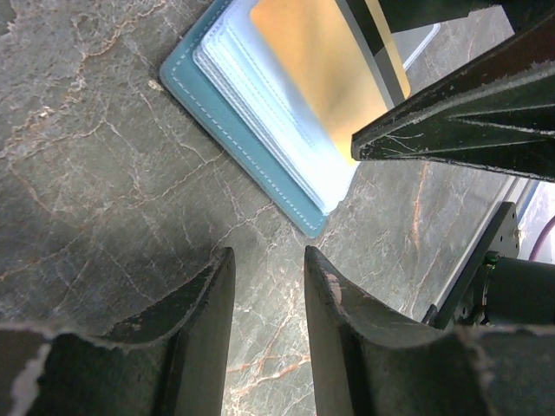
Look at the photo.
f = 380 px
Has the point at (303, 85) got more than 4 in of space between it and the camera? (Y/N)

Y

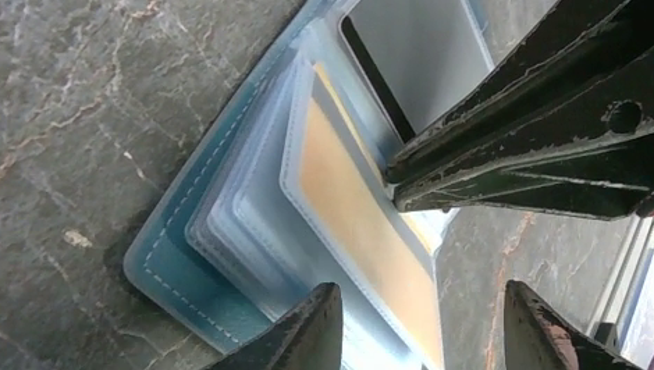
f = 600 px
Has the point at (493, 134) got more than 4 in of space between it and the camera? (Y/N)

Y

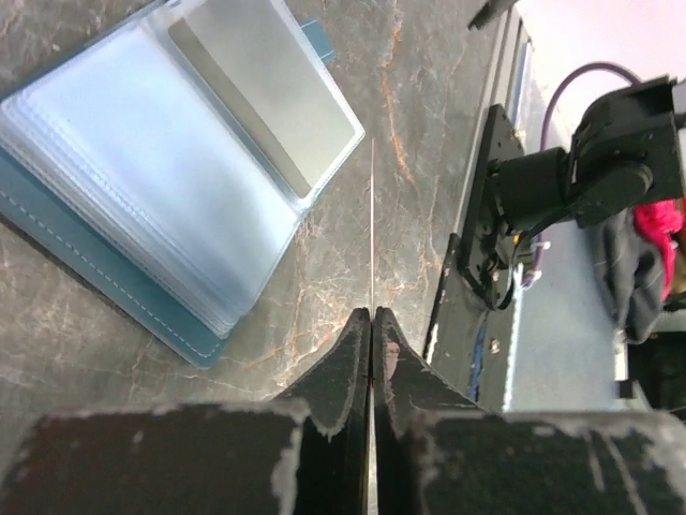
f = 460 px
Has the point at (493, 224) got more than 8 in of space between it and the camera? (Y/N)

Y

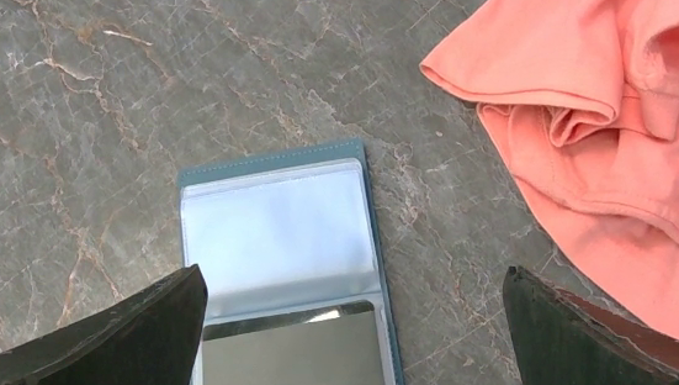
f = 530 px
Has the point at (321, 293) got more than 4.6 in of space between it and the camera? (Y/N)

Y

